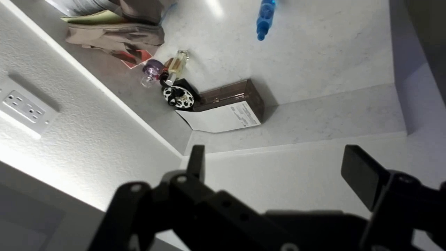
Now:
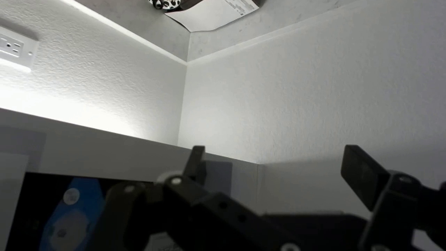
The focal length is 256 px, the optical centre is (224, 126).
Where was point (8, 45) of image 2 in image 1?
[31, 111]
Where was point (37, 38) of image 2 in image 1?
[59, 110]
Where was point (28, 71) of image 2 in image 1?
[38, 138]
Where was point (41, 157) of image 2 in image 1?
[53, 239]
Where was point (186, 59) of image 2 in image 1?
[183, 153]
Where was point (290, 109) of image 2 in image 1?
hidden
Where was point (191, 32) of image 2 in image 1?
[193, 130]
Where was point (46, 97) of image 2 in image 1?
[43, 166]
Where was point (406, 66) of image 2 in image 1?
hidden
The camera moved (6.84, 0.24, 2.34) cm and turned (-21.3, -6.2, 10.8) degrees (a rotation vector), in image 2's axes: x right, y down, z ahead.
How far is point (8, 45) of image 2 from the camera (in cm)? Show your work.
In image 1: (31, 111)
Lens distortion: small
Without the rotation = (31, 111) rotated by (21.3, 6.2, -10.8) degrees = (52, 50)
Parallax in x = 52 - 8 = 44 px
Pixels from centre = 52 - 224 = -172 px
Depth = (focal length * move right - pixels from centre * move ahead) / parallax = (256 * 6.84 - (-172) * 2.34) / 44 = (1751.04 - (-402.48)) / 44 = 2153.52 / 44 = 48.9 cm
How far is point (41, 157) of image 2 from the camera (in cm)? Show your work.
In image 1: (53, 239)
Lens distortion: small
Without the rotation = (53, 239) rotated by (21.3, 6.2, -10.8) degrees = (117, 157)
Parallax in x = 117 - 41 = 76 px
Pixels from centre = 117 - 224 = -107 px
Depth = (focal length * move right - pixels from centre * move ahead) / parallax = (256 * 6.84 - (-107) * 2.34) / 76 = (1751.04 - (-250.38)) / 76 = 2001.42 / 76 = 26.3 cm
